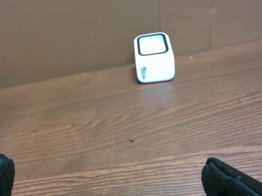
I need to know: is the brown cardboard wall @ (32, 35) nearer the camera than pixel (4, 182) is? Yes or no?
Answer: no
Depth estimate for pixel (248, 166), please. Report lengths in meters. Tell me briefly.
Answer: Pixel (248, 166) is at a depth of 0.285 m.
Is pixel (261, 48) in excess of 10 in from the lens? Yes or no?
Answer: yes
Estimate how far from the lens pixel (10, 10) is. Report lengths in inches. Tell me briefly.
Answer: Looking through the camera, pixel (10, 10) is about 20.7 in away.
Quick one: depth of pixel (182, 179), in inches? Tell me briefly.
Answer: Pixel (182, 179) sits 10.9 in from the camera.
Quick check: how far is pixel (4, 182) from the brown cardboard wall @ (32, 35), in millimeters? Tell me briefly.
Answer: Pixel (4, 182) and the brown cardboard wall @ (32, 35) sit about 587 mm from each other.
